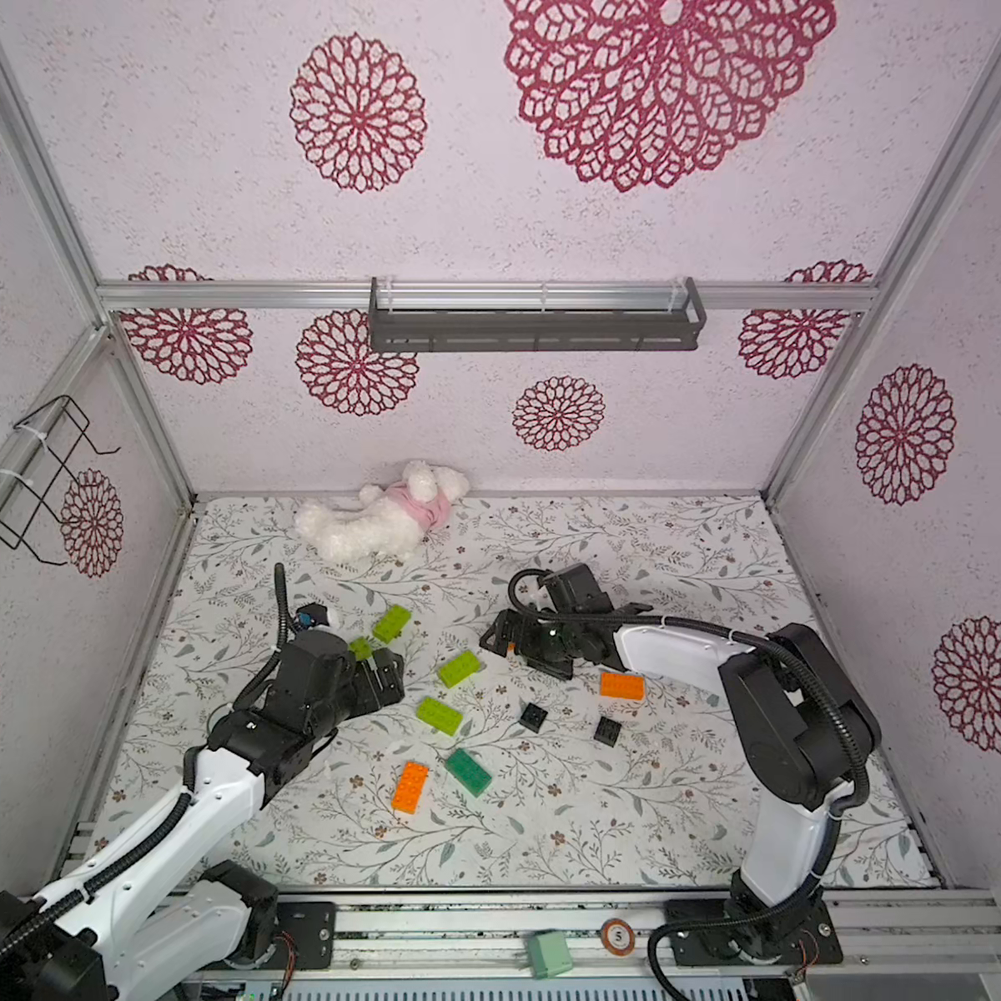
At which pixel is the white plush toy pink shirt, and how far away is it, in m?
(392, 522), 1.071 m
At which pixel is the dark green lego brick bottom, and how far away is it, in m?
(459, 763), 0.879 m
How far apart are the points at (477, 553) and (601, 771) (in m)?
0.442
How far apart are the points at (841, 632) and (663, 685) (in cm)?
37.2
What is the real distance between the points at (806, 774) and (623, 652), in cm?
23.4
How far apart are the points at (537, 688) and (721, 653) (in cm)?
43.8
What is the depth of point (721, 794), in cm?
87.0
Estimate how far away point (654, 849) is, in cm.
82.4
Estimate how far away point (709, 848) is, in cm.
82.2
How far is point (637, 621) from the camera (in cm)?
70.3
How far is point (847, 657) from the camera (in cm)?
105.6
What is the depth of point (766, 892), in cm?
64.3
